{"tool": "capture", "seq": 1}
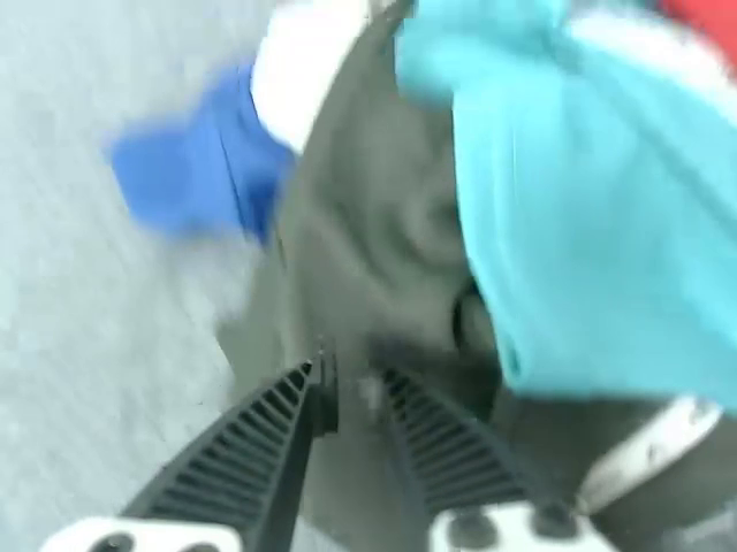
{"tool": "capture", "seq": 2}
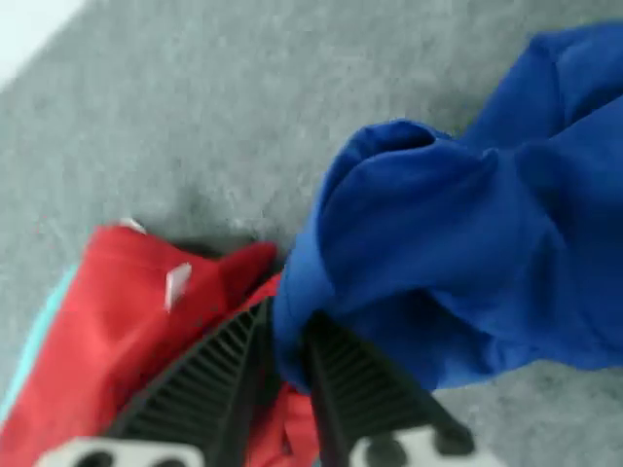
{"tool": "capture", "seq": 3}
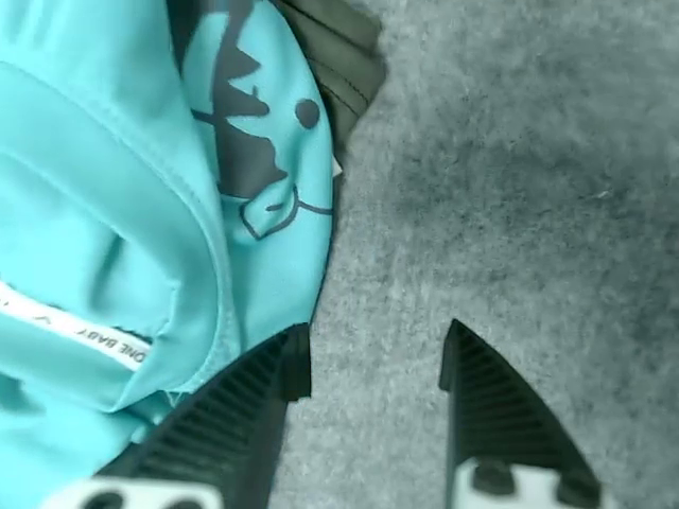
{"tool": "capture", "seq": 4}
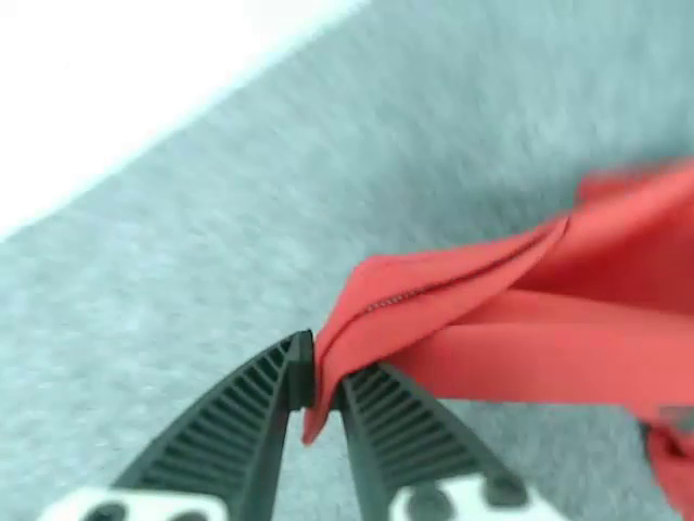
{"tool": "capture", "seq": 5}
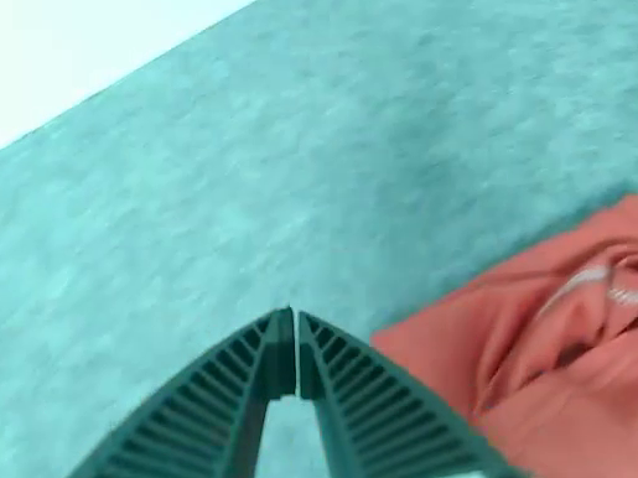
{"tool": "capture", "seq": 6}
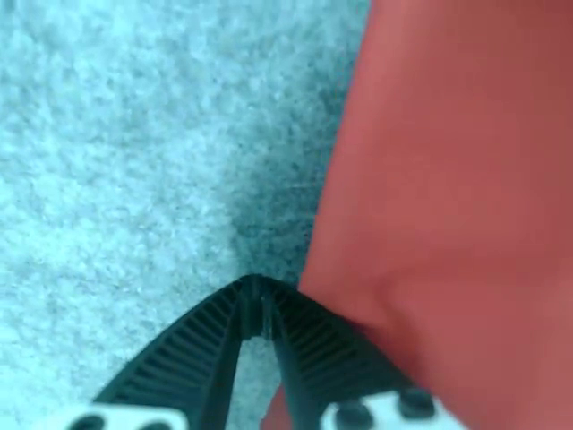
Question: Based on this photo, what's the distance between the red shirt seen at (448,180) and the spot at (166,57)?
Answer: Roughly 2.6 inches.

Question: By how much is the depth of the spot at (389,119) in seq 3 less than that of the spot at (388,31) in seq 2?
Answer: 2.5 inches.

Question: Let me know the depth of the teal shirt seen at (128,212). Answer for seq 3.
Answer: Roughly 5.1 inches.

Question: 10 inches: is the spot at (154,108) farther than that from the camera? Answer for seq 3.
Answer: Nope.

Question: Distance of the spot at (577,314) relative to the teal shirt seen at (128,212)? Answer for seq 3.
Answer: Roughly 6.6 inches.

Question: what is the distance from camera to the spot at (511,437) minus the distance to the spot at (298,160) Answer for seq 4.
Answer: Roughly -2.8 inches.

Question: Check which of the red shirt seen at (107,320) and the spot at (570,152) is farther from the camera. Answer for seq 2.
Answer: The red shirt seen at (107,320).

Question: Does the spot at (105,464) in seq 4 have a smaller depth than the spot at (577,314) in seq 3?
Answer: Nope.

